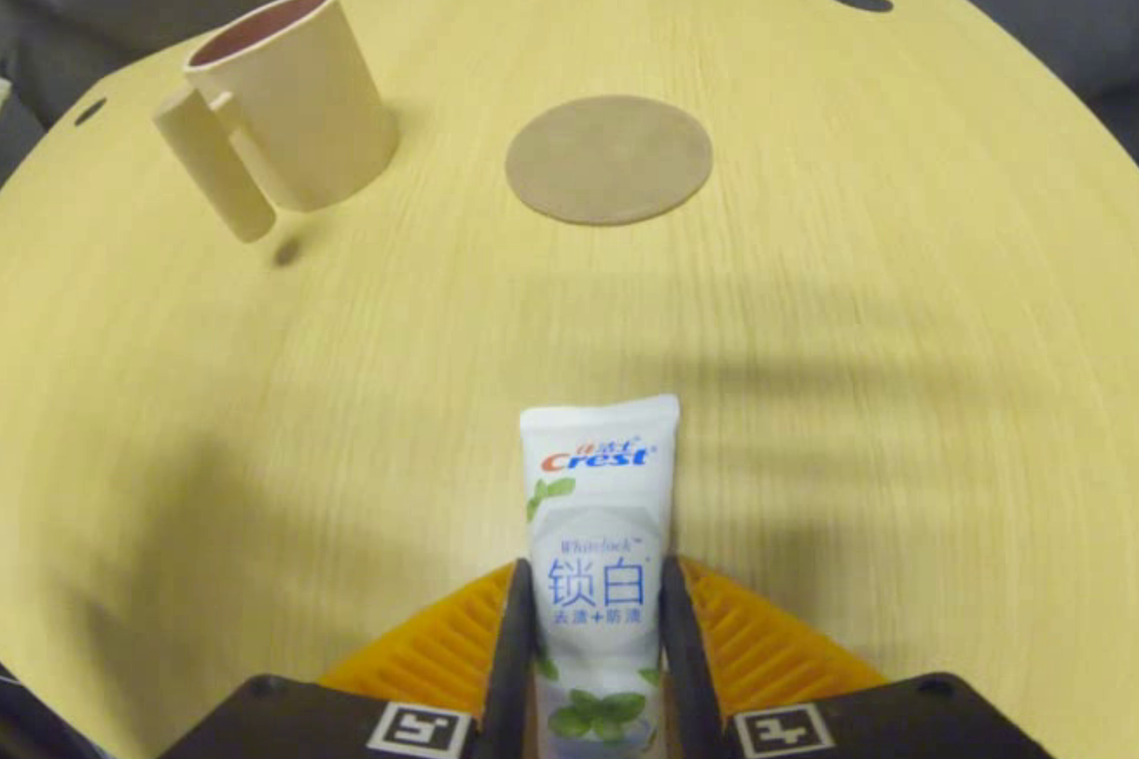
The actual distance between the white toothpaste tube near [598, 449] and the round coaster near [607, 163] is close to 14.4 centimeters.
Edge to edge, the round coaster near [607, 163] spans 9.1 centimeters.
From the camera's viewpoint, the farther of the round coaster near [607, 163] and the white toothpaste tube near [598, 449] is the round coaster.
The camera depth at the cup near [276, 129] is 19.1 centimeters.
